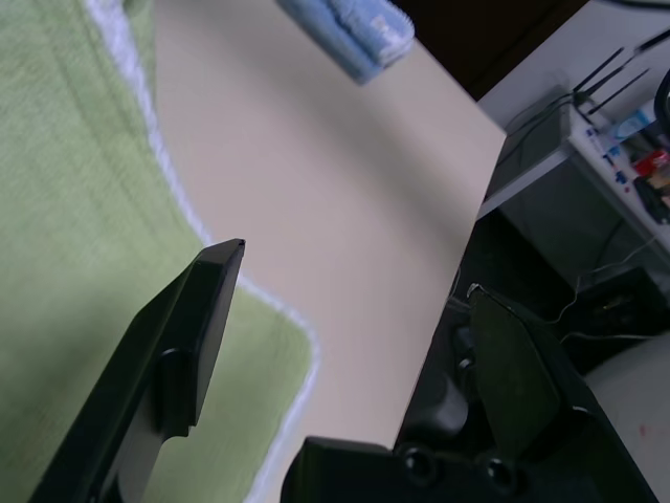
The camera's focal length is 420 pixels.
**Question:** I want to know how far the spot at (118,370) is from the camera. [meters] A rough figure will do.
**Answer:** Approximately 0.07 m

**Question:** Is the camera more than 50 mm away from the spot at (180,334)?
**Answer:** Yep

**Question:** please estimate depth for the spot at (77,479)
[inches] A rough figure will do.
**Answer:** Approximately 2 in

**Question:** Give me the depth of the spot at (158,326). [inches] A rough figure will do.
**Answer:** Approximately 3 in

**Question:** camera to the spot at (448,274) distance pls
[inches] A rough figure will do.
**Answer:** Approximately 14 in

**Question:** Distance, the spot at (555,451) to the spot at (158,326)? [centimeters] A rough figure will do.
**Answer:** Approximately 9 cm

